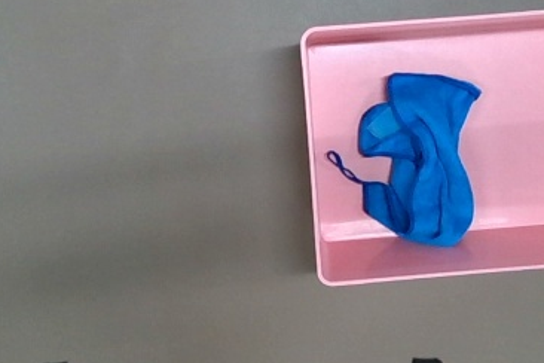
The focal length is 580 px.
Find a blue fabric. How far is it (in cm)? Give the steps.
Position in the image: (427, 200)
Edge pixels: (398, 235), (406, 73)
Size in pixels = √((406 - 398)² + (235 - 73)²) = 162 px
Real size ≈ 16.9 cm
Depth = focal length · real size / size in pixels = 580 · 16.9 / 162 = 60.5 cm
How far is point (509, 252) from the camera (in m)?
0.584
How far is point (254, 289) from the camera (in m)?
0.649
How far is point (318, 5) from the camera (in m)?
0.595
